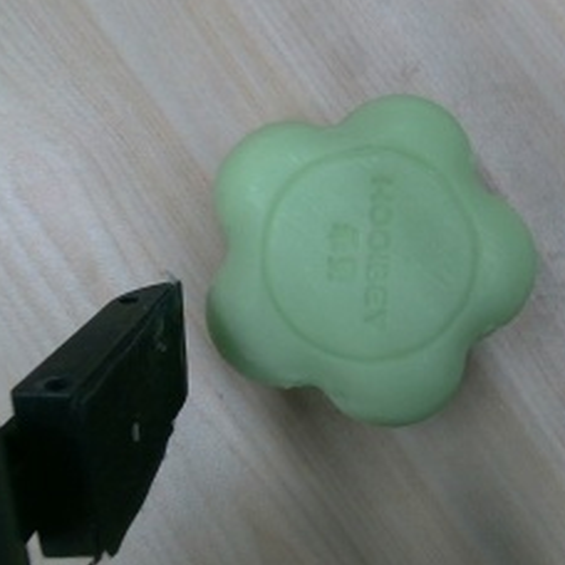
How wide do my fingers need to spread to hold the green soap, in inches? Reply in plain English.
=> Something like 2.2 inches.
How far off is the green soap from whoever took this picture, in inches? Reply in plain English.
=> The camera is 3.8 inches from the green soap.
